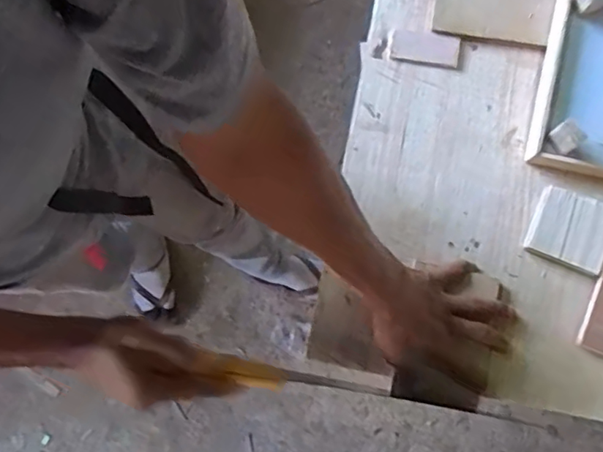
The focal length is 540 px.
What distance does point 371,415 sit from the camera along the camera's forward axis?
133.5 centimetres

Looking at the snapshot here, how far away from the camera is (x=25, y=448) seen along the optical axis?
1.378 meters

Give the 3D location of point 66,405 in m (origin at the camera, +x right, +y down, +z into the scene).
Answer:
(-0.600, 0.461, 1.397)

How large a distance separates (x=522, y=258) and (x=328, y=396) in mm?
870

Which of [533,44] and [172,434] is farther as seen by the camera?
[172,434]

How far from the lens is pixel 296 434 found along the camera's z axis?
1.342 meters

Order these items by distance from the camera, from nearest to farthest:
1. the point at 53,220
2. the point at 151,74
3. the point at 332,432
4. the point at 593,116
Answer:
1. the point at 151,74
2. the point at 53,220
3. the point at 593,116
4. the point at 332,432

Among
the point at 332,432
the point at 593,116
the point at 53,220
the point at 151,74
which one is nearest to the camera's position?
the point at 151,74

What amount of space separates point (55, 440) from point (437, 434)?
0.967m

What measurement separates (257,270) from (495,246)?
0.772m

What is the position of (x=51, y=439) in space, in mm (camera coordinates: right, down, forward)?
(-632, 541, 1380)

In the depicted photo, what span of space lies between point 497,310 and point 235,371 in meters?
0.285

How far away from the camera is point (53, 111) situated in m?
0.326

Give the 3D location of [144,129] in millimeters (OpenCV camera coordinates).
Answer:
(-171, -106, 602)

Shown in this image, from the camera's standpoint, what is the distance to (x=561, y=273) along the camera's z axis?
0.595 metres

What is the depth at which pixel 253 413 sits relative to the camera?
1.362m

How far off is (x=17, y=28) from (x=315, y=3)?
4.837 feet

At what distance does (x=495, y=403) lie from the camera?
53.57 inches

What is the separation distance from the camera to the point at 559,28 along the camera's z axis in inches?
24.31

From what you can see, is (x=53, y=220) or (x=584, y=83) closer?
(x=53, y=220)

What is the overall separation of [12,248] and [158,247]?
884mm

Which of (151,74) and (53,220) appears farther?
(53,220)

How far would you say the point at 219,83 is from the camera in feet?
0.946
